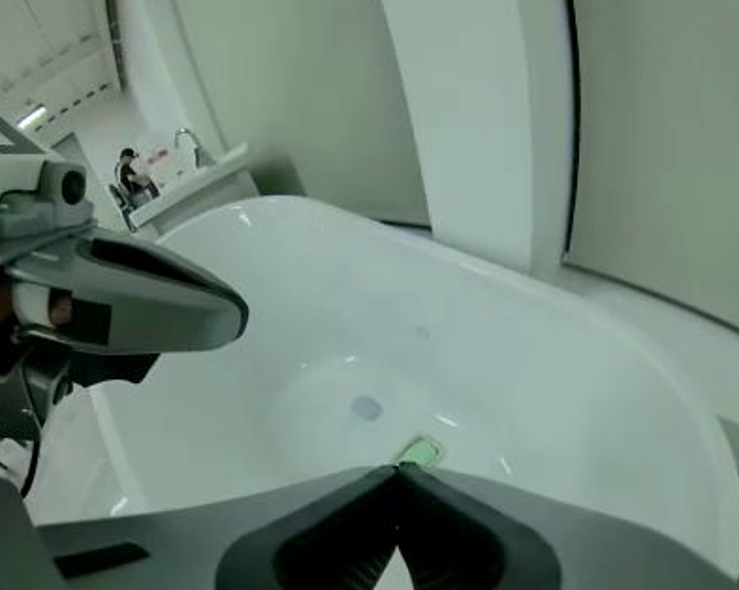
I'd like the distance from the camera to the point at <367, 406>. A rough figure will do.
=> 72 cm
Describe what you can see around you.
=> A large, glossy white basin fills most of the view, with a small pale green object lying inside it near the gripper's tips. Pale panels and a white column stand behind it, and someone in dark clothing and a cap is in the background on the left. Grey and black robotic parts show along the left side and bottom.
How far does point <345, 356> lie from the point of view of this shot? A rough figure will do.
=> 87 cm
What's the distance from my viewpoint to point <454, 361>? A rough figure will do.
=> 57 cm
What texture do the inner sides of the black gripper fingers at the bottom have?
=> Fine parallel ridges
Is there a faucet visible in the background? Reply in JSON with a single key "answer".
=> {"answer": "yes"}
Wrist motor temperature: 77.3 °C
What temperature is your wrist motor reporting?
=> My wrist motor is reporting 77.3 °C.
